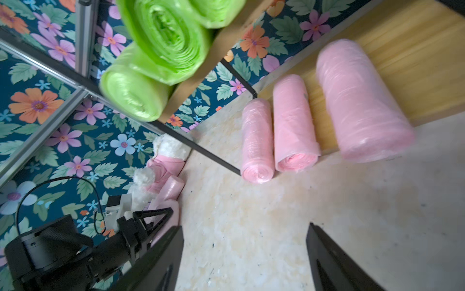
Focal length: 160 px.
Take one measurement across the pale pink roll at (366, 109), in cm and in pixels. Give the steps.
Real size ≈ 13.7 cm
Endpoints: (342, 39), (383, 158)
Size in pixels = √((383 − 342)² + (158 − 39)²) = 126 px
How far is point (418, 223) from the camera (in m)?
0.13
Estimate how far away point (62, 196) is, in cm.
53.5
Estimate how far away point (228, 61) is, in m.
0.45
